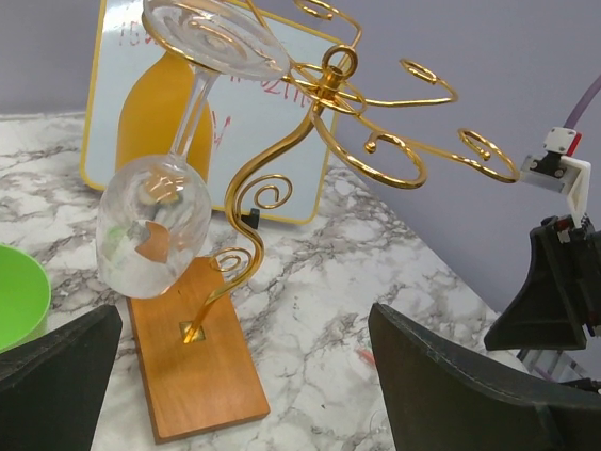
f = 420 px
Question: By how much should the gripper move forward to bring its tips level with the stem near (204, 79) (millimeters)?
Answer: Around 116 millimeters forward.

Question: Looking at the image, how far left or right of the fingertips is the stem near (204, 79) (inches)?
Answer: 0.9 inches to the left.

